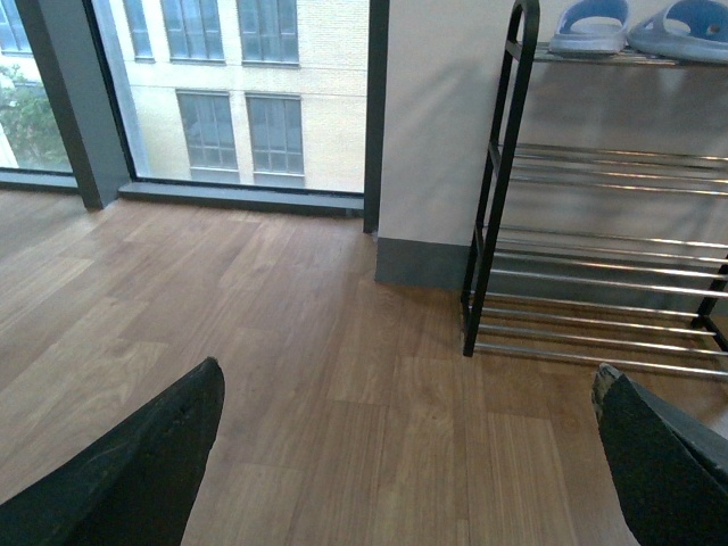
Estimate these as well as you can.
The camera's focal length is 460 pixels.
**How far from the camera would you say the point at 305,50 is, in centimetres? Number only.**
123.0

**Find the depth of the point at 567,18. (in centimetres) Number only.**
63.6

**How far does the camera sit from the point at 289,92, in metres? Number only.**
1.296

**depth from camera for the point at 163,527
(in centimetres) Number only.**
7.5

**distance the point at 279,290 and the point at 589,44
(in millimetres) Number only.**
727

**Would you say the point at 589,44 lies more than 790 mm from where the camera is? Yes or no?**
no

